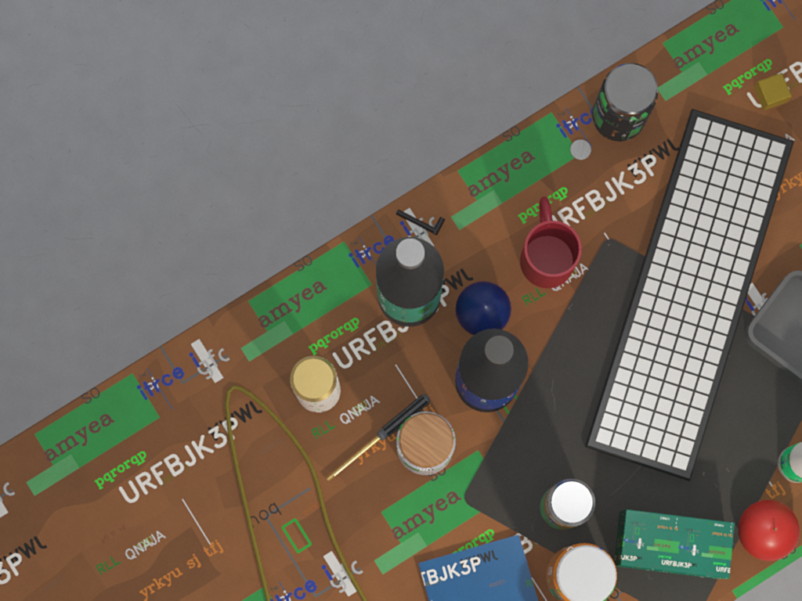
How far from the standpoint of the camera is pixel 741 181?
2.321 m

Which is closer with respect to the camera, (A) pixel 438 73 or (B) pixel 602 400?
(B) pixel 602 400

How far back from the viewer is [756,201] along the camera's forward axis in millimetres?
2314

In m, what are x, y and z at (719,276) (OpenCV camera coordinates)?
(0.382, -0.029, 2.300)

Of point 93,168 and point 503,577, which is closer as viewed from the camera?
point 503,577

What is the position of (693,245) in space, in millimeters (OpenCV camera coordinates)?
(352, -66, 2306)

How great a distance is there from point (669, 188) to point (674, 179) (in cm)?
1.4

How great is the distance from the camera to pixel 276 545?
2.271m

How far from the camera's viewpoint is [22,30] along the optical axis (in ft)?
9.834

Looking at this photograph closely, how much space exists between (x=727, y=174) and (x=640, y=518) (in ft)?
1.438

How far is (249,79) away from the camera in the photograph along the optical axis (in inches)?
117.54

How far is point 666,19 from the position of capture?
2.999 meters

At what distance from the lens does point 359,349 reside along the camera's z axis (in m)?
2.306

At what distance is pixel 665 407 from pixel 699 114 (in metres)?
0.361

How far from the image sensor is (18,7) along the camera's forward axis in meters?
3.003

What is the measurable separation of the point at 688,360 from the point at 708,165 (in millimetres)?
239

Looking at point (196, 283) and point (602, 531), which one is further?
point (196, 283)
